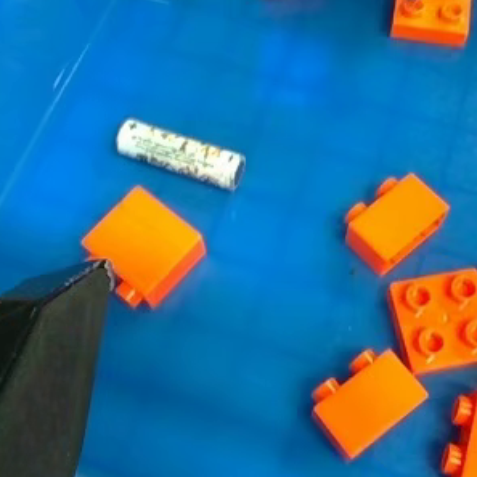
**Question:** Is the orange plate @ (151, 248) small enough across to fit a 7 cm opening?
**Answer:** yes

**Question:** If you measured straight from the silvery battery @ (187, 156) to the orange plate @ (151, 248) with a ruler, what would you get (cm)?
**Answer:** 3.5

